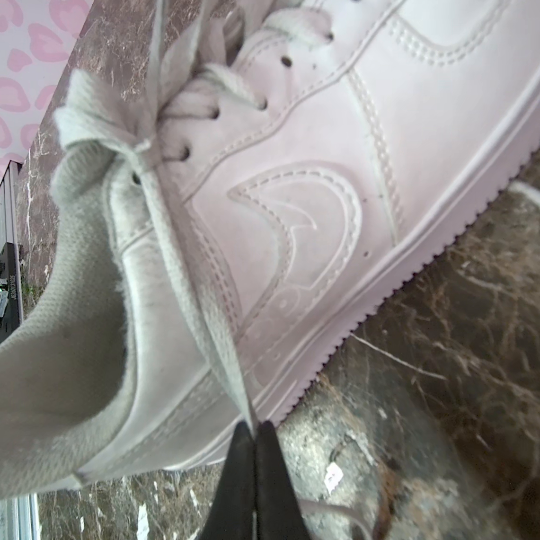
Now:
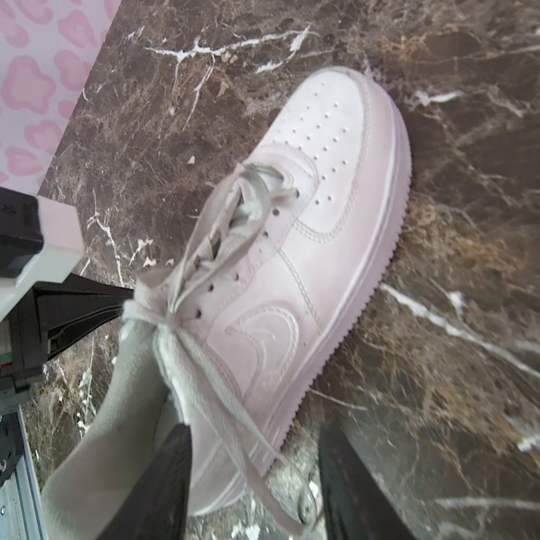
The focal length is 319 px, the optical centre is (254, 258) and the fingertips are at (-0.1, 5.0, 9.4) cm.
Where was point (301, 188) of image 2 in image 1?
out of view
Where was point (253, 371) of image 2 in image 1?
[268, 277]
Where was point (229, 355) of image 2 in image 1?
[230, 238]
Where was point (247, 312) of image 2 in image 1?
[273, 169]
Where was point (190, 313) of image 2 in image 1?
[171, 150]
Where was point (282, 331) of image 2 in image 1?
[331, 217]
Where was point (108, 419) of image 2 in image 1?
[48, 315]
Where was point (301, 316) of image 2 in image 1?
[369, 200]
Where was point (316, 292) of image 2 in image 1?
[406, 161]
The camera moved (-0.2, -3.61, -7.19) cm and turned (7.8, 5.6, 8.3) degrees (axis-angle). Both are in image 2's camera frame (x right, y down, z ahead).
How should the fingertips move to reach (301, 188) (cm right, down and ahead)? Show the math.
Match in image 1: out of view, so can't triangulate
Depth by eye ≈ 16.9 cm
Right of the camera ≈ 2.5 cm
Down from the camera ≈ -3.5 cm
Offset = (right, down, depth) − fingertips = (2.5, -3.5, 16.9) − (-0.1, 5.0, 9.4) = (2.6, -8.5, 7.5) cm
Between the fingers? no
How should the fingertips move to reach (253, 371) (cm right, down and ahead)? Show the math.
Match in image 1: (268, 277)
Lens distortion: small, but non-square pixels can throw off triangulation
Depth by eye ≈ 16.2 cm
Right of the camera ≈ 0.0 cm
Down from the camera ≈ 5.4 cm
Offset = (right, down, depth) − fingertips = (0.0, 5.4, 16.2) − (-0.1, 5.0, 9.4) = (0.1, 0.4, 6.8) cm
Between the fingers? no
